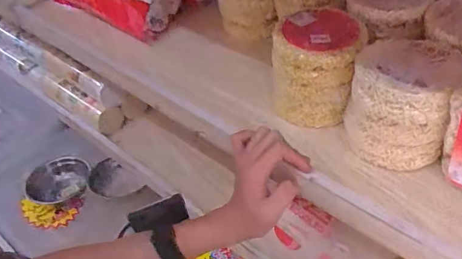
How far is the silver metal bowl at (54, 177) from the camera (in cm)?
93.5
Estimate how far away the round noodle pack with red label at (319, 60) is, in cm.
52.4
